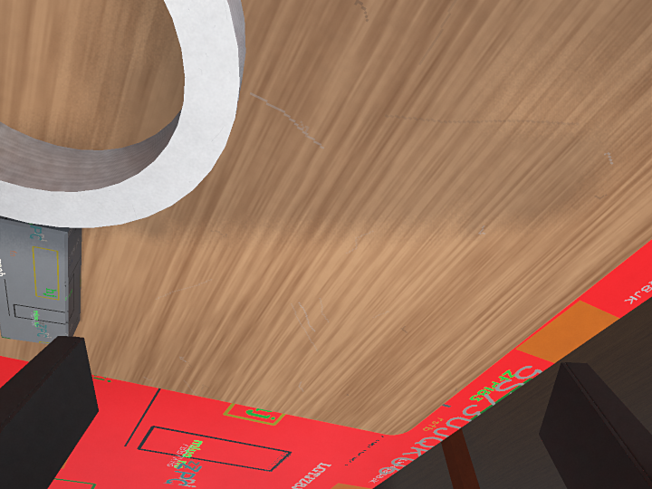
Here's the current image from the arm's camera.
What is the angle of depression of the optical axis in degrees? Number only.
49
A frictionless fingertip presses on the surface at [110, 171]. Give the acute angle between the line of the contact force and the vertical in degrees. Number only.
90
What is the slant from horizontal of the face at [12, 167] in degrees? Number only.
90
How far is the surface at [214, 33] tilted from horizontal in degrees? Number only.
0
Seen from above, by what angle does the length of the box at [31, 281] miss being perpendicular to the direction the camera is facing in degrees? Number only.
70
